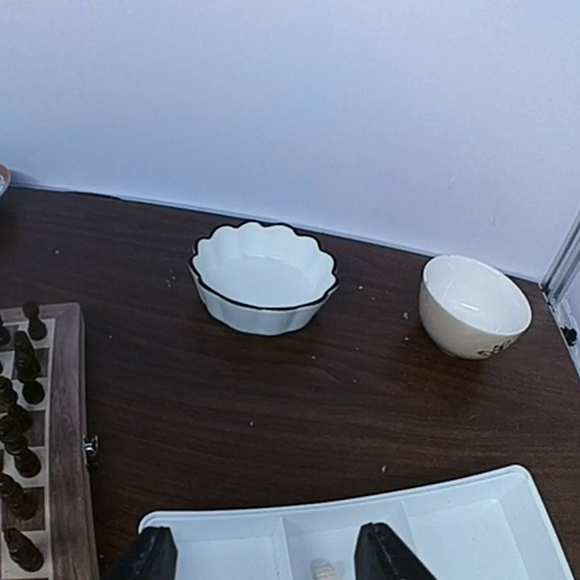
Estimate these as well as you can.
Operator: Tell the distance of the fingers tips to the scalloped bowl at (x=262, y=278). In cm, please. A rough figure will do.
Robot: 37cm from the fingertips.
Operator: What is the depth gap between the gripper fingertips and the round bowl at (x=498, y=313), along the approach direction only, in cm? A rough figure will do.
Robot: Close to 32cm.
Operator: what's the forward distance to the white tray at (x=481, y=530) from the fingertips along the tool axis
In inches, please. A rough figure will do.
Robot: 5in ahead.
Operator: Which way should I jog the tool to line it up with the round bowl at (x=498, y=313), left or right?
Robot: For the round bowl at (x=498, y=313), it's right.
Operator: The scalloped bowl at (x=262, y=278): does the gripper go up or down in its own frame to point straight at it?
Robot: The gripper should go down.
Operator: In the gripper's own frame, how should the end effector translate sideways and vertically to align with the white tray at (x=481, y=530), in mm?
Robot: You'd move 162mm right and 171mm down.
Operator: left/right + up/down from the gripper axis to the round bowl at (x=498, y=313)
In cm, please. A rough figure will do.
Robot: Move the gripper 24cm right and 8cm down.
